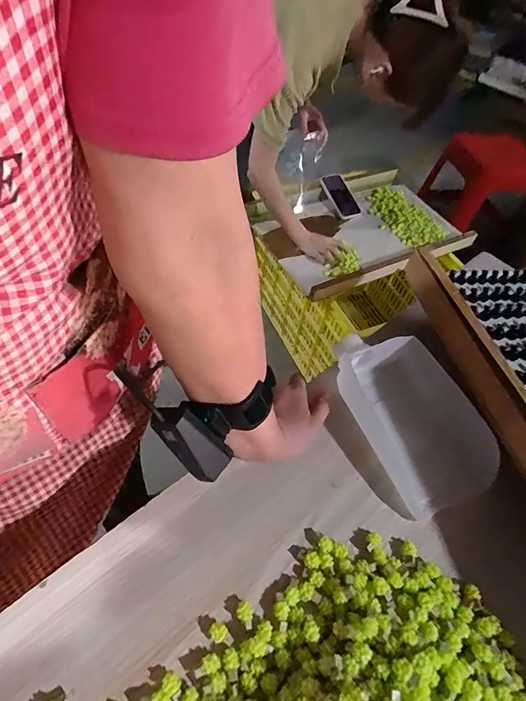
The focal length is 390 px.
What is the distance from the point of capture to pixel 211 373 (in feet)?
0.884

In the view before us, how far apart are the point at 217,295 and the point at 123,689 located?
303mm

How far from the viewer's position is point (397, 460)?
41.3cm

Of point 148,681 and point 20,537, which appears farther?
point 20,537

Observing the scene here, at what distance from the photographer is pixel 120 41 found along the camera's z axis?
14.5 cm

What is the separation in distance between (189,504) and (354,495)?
164mm

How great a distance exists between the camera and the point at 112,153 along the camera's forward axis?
0.172m

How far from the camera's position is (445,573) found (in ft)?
1.163

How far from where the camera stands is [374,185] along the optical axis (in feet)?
3.978

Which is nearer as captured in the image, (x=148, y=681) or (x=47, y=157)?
(x=47, y=157)

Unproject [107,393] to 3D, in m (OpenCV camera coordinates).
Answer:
(-0.143, 0.040, 0.358)

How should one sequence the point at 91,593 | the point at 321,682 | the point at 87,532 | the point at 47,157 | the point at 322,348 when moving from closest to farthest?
the point at 47,157, the point at 321,682, the point at 91,593, the point at 87,532, the point at 322,348

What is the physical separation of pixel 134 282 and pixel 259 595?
28.8cm

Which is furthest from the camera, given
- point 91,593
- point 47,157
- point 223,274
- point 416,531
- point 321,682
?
point 416,531

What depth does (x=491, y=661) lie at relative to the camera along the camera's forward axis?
0.313 metres

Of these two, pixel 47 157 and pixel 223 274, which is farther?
pixel 223 274

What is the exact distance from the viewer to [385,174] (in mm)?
1187

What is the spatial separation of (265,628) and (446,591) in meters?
0.163

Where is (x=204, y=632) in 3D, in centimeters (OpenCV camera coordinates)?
(-4.8, 22.9, 31.7)

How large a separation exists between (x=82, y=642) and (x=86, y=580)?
42 mm

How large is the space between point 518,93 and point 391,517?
164.0 cm

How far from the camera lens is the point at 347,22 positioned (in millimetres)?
774

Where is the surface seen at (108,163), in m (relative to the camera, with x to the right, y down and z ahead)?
(-0.069, -0.084, 0.175)
